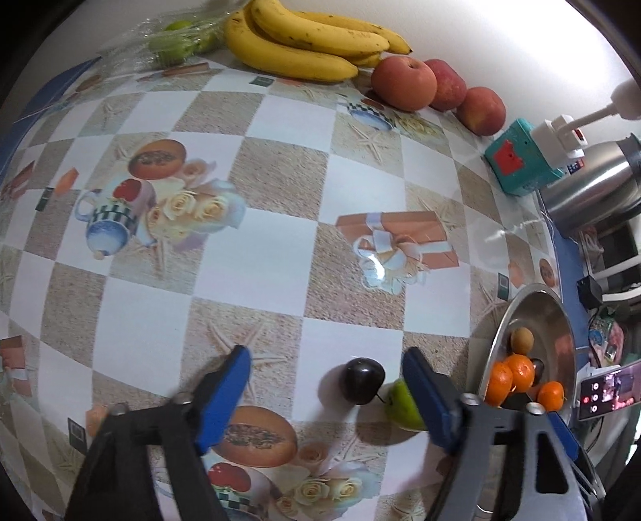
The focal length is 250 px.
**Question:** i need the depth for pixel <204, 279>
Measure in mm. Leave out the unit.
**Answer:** 132

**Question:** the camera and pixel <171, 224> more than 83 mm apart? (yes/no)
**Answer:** Yes.

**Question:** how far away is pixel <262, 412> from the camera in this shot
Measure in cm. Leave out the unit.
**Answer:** 11.6

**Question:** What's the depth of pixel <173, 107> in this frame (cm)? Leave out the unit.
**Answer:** 16.4

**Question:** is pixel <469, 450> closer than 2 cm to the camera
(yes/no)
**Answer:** No.

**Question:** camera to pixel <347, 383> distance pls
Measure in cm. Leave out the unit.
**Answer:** 11.7

